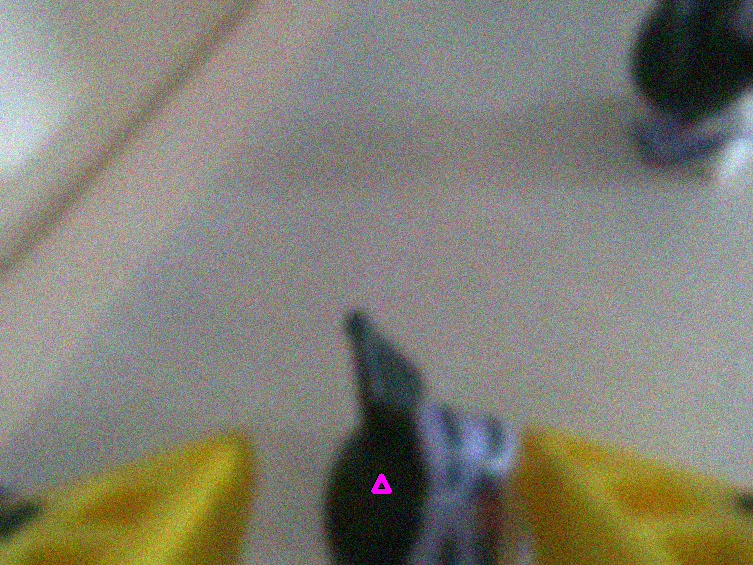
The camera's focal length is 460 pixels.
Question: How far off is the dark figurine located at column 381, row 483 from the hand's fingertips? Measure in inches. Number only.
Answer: 0.4

